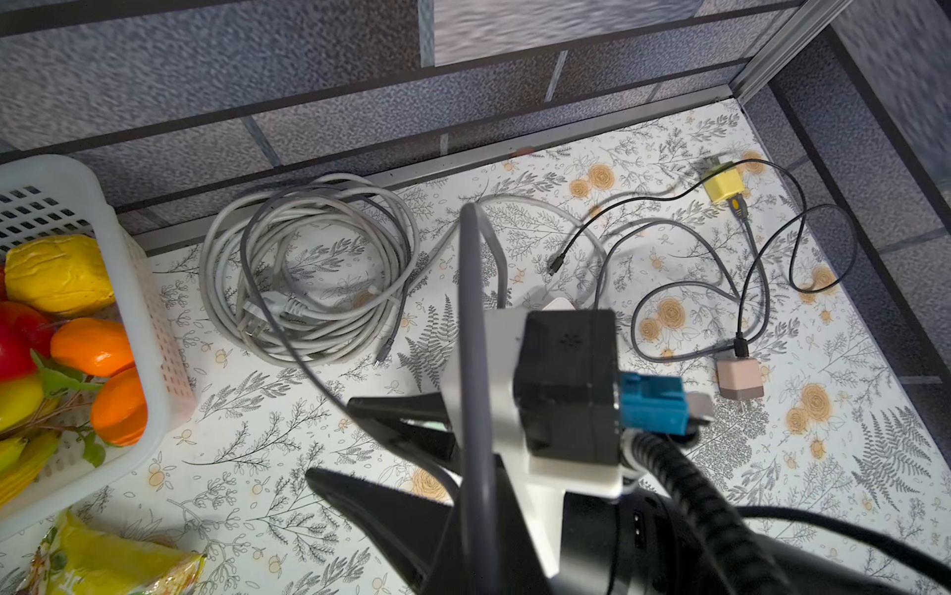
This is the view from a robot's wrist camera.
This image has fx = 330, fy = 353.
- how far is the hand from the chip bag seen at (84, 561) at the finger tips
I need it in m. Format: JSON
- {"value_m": 0.40}
